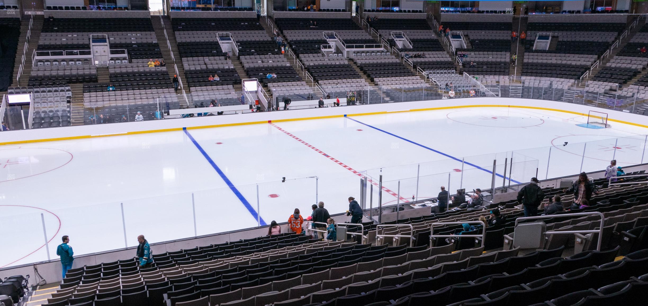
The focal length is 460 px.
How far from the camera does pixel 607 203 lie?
8.22 m

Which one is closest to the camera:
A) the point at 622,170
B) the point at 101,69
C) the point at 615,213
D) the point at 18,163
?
the point at 615,213

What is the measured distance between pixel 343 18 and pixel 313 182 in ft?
101

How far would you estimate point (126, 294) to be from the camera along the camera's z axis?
5.72m

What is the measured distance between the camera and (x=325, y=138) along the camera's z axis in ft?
67.7

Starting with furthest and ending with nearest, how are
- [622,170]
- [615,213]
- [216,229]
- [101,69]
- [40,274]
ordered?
[101,69], [622,170], [216,229], [40,274], [615,213]

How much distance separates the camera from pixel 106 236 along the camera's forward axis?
367 inches

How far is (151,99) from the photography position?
22.5 meters

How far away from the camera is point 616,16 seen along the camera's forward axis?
120 ft

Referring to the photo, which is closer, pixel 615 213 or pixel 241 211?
pixel 615 213

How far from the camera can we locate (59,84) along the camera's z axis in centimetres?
2398

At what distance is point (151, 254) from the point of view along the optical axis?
325 inches

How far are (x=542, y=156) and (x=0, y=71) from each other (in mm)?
27614

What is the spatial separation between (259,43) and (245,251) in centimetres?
2614

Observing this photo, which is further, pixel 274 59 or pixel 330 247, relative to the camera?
pixel 274 59

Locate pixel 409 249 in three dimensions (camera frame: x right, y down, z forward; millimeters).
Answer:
(1316, 1491, 7047)

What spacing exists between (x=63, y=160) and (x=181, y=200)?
9.86 metres

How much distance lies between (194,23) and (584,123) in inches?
1046

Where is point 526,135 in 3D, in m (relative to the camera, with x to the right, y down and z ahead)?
(9.18, -0.79, 20.77)

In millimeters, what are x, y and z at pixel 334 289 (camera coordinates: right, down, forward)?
(118, 1510, 5055)

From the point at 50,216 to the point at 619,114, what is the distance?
2546cm

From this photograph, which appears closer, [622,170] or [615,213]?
[615,213]

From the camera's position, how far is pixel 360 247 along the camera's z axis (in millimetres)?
7672
